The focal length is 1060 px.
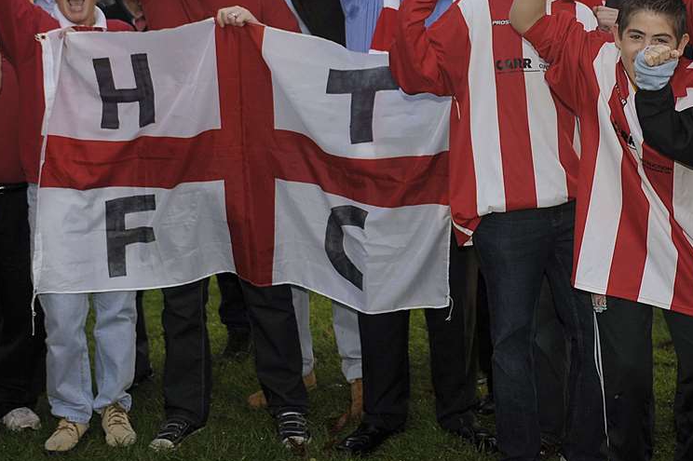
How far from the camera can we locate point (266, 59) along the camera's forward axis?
5104 millimetres

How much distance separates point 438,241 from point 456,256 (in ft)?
0.47

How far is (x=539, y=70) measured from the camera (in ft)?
14.0

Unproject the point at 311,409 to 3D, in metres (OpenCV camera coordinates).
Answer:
(-0.18, 0.95, 5.81)

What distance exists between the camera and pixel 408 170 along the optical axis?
5004 millimetres

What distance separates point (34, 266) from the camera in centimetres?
512

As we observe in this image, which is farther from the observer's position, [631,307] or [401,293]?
[401,293]

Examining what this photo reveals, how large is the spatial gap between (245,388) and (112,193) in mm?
1523

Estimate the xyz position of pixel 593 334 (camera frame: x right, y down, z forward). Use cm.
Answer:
(101, 42, 430)

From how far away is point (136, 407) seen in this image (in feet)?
19.4

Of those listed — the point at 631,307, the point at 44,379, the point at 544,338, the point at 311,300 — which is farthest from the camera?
the point at 311,300

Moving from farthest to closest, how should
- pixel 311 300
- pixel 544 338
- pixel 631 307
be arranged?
pixel 311 300
pixel 544 338
pixel 631 307

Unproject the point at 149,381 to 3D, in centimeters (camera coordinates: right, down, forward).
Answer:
(-114, 87, 640)

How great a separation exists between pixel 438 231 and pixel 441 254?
0.11 metres

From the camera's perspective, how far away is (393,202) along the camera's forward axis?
16.5 ft

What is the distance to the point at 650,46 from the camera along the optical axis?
3.68 m

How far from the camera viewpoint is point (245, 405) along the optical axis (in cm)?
585

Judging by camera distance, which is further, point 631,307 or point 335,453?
point 335,453

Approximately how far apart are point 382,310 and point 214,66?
1.43 metres

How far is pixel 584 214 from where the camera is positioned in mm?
4073

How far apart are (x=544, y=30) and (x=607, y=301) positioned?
111 cm

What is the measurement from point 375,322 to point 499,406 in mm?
819

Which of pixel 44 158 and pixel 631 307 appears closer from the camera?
pixel 631 307
